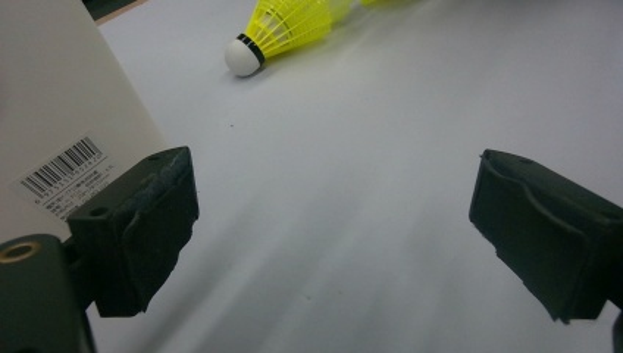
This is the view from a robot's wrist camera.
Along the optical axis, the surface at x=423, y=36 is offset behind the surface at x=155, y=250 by 180 mm.
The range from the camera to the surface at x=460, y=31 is 254 mm.
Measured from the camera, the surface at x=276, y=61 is 265 mm away.
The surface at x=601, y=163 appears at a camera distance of 153 mm.
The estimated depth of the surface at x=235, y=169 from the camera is 186 mm.
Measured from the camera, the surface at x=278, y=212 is 161 mm away.
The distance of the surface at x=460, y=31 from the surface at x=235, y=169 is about 209 mm.
